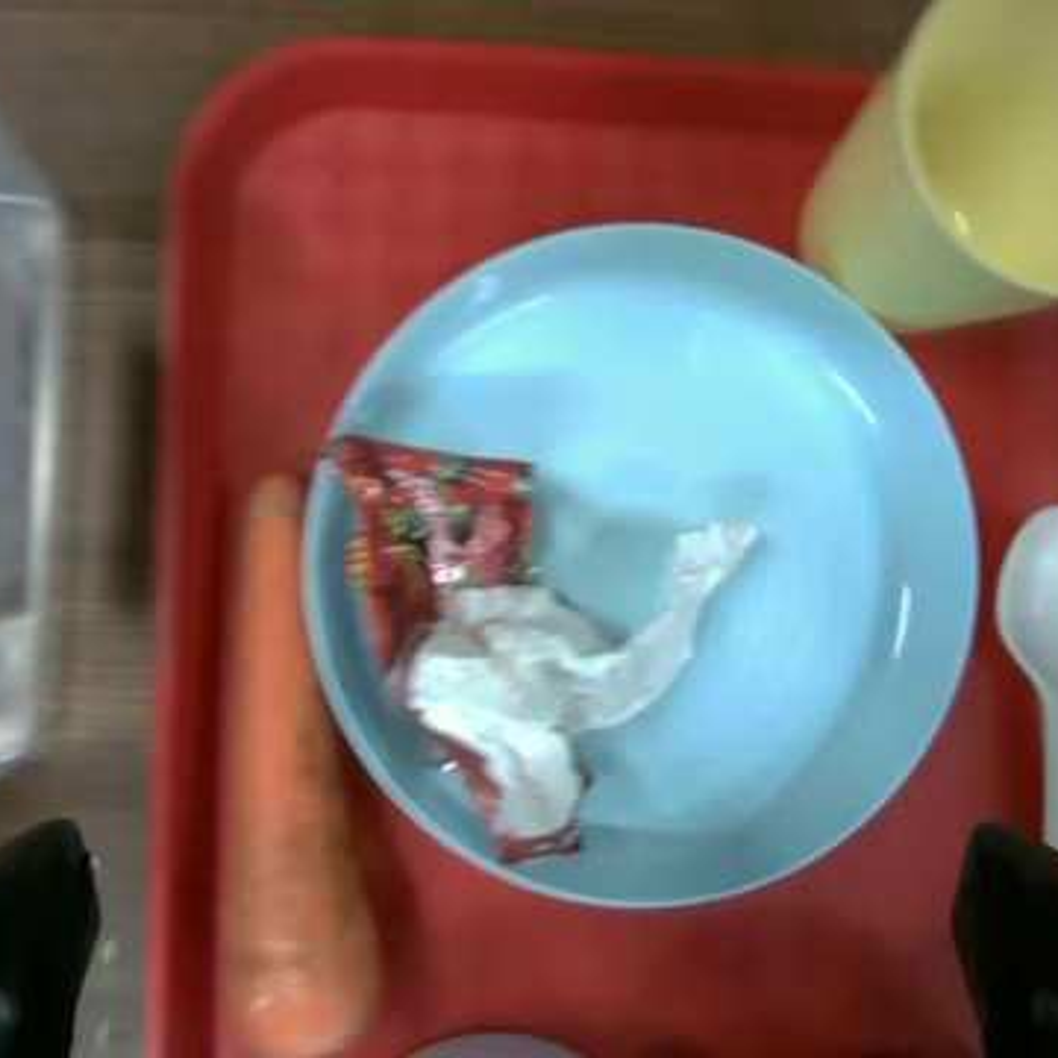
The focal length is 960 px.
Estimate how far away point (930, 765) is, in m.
0.283
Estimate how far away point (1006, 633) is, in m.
0.280
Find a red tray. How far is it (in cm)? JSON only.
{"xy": [392, 157], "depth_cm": 27.5}
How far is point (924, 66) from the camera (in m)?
0.212
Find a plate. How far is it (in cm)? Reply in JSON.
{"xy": [639, 357], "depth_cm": 27.5}
